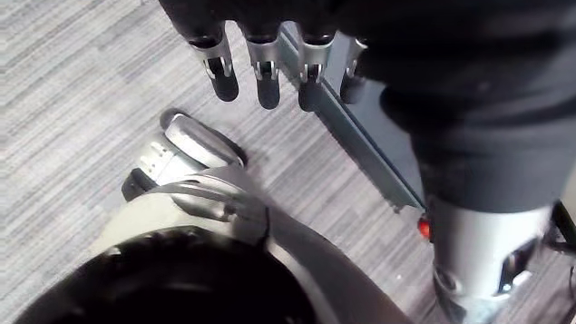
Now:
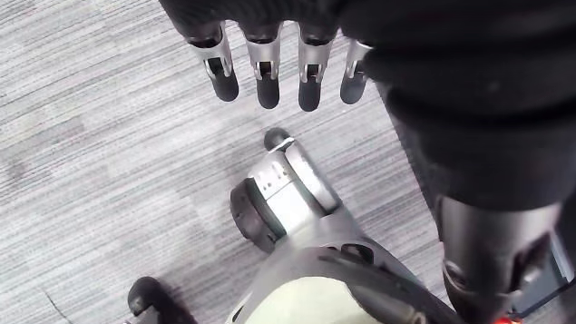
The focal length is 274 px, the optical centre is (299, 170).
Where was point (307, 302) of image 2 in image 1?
moved
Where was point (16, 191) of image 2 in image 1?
out of view
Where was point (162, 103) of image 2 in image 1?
[34, 116]
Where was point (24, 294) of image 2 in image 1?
out of view
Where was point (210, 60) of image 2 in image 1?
on the gripper
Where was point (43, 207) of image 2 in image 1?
out of view
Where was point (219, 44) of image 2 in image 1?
on the gripper
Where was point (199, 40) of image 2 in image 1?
on the gripper
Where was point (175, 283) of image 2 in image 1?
hidden
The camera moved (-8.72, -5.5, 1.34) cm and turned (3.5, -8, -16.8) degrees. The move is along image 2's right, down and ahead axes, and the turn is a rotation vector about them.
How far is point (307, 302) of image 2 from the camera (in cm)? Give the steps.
Same point in image 1: it moved, so can't triangulate
Estimated depth: about 9.2 cm
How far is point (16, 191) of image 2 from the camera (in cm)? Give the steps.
Same point in image 1: out of view, so can't triangulate
Estimated depth: about 50.7 cm
